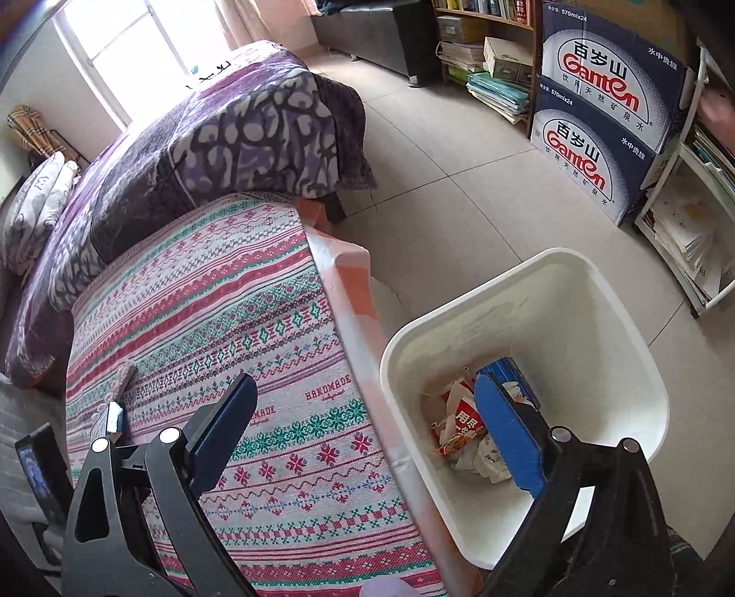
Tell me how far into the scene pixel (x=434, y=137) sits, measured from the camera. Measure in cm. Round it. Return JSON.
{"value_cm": 72}
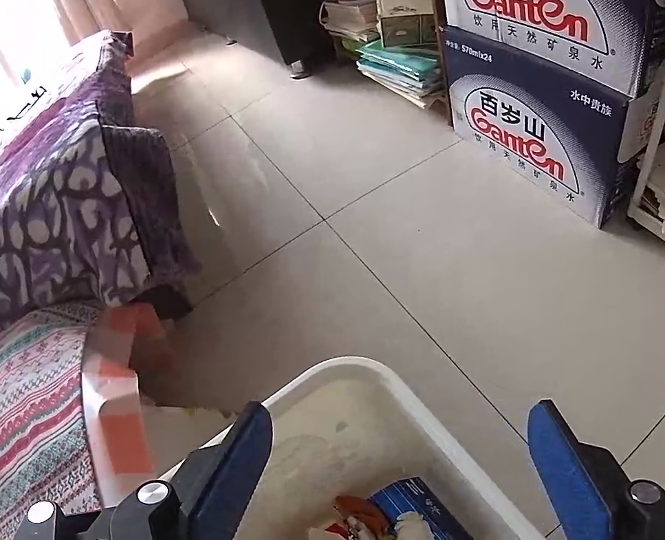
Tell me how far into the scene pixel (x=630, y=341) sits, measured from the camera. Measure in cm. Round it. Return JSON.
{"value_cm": 45}
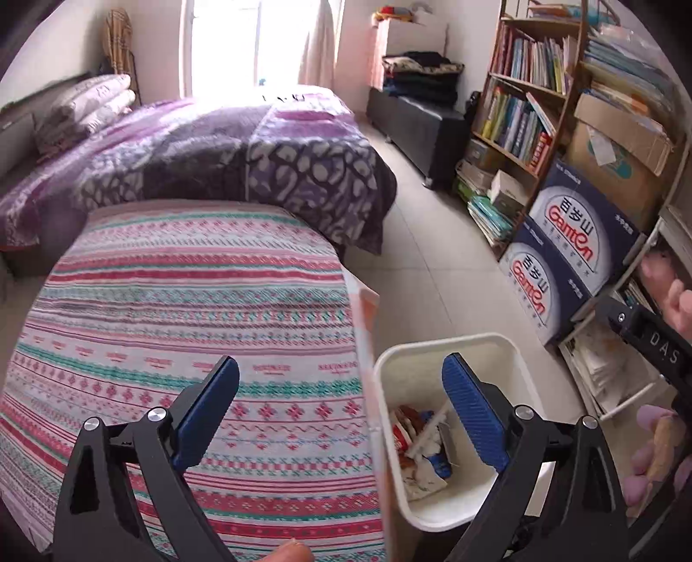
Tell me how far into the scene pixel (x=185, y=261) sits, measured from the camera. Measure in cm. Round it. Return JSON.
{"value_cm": 35}
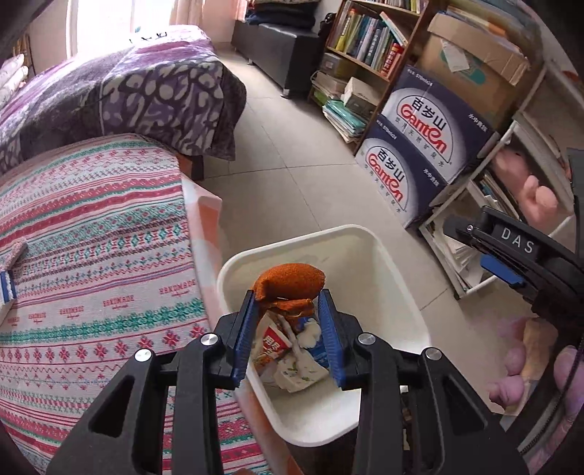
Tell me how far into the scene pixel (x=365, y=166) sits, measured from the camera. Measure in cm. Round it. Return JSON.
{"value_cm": 81}
